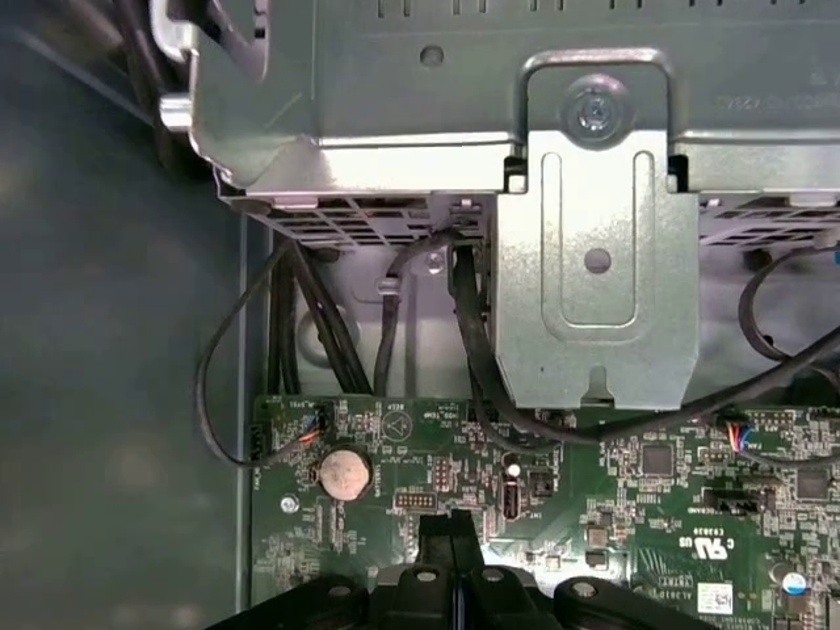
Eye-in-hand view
Tell me how wide the metal drive bracket @ column 596, row 276 is.
Answer: 4.8 centimetres.
Identify the one closer to the camera: the metal drive bracket @ column 596, row 276 or the motherboard @ column 727, row 538.
Answer: The metal drive bracket.
Sanity check: how long is the metal drive bracket @ column 596, row 276 really?
Answer: 8.5 centimetres.
how far is it the metal drive bracket @ column 596, row 276 to the motherboard @ column 727, row 538
Answer: 14.3 centimetres.
